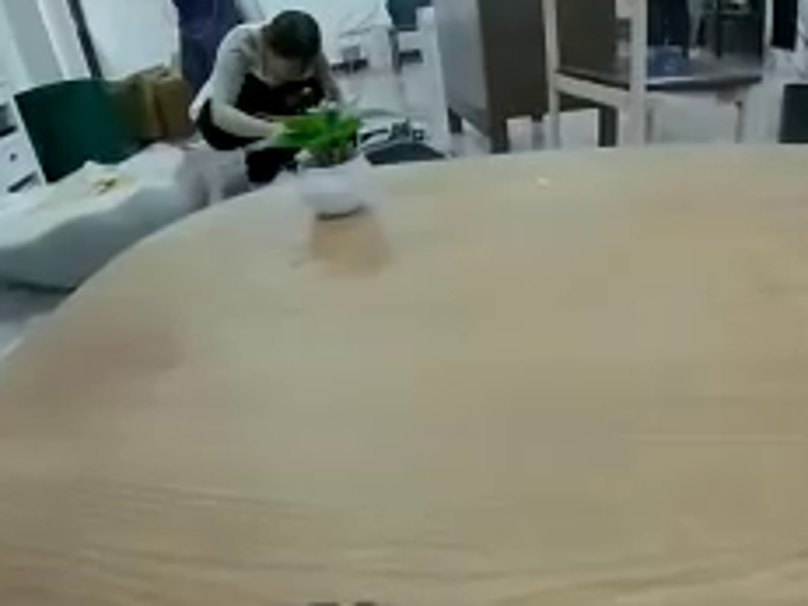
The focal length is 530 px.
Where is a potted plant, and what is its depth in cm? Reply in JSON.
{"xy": [330, 166], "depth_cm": 39.0}
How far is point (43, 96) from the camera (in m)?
2.533
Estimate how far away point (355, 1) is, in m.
4.240
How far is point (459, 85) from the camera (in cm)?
197.6
